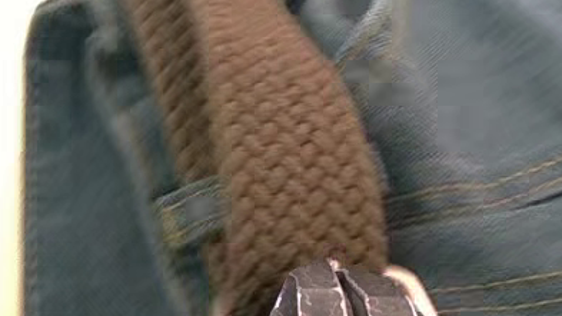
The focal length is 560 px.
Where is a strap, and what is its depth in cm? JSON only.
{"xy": [258, 106], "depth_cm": 11.5}
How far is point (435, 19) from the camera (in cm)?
19.3
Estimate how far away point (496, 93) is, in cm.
16.8
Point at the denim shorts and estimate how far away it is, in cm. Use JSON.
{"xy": [539, 40], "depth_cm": 18.1}
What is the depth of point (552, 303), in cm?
11.9
